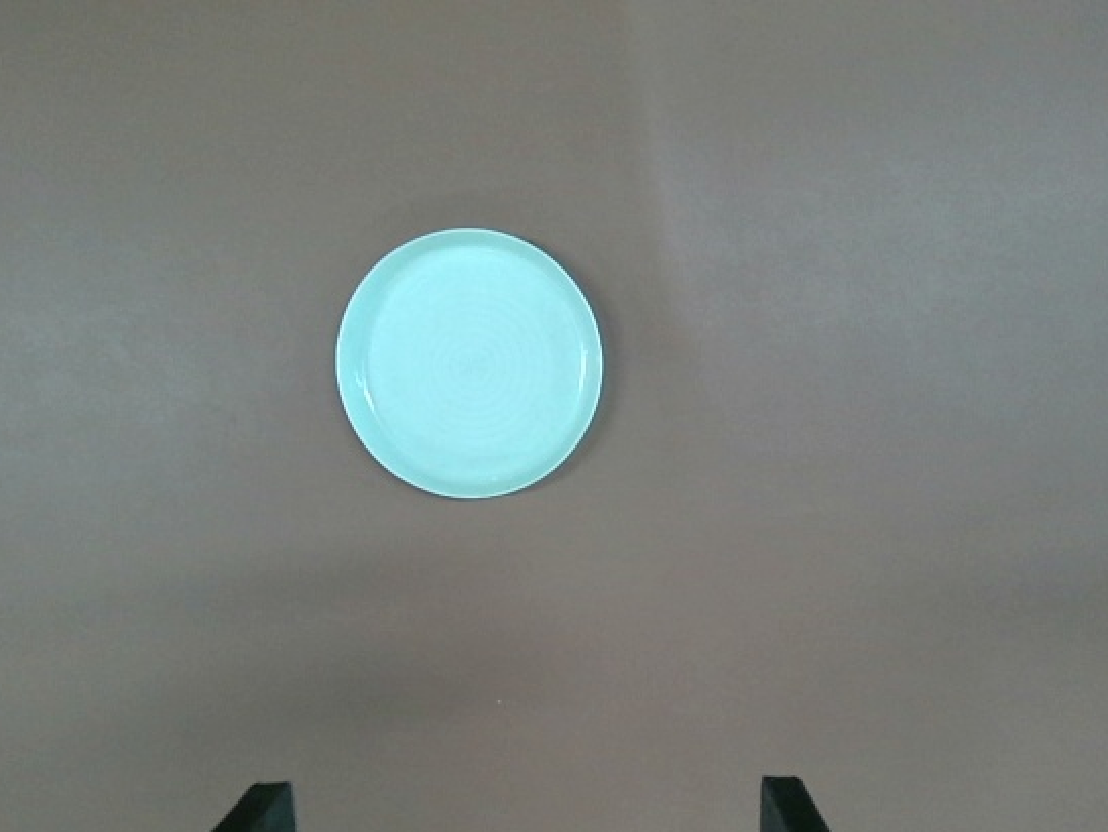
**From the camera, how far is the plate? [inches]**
21.8 inches

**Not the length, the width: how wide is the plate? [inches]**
7.3 inches

